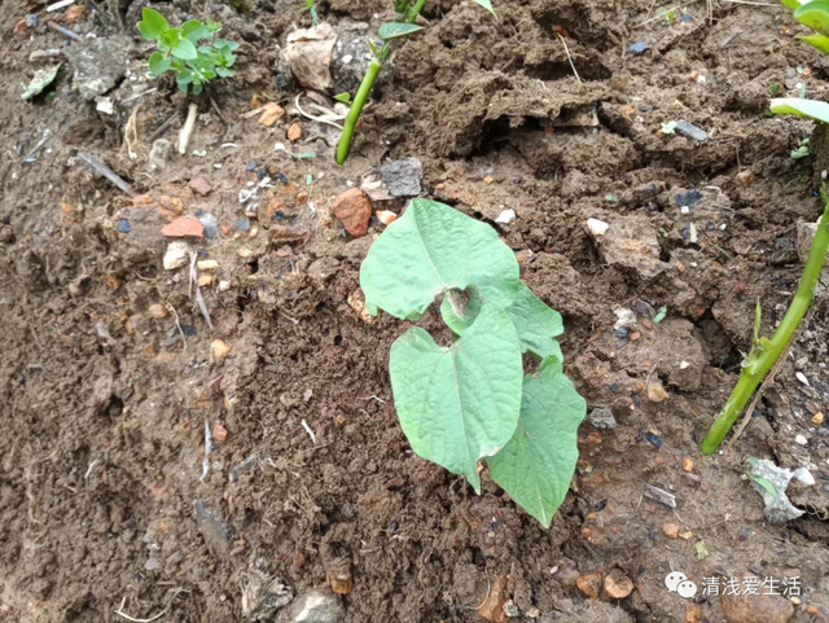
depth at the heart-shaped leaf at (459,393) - 29.7 centimeters.
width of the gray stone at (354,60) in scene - 3.7 centimeters.
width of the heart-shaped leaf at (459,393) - 5.9 centimeters.
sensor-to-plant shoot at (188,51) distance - 42.4 centimeters.
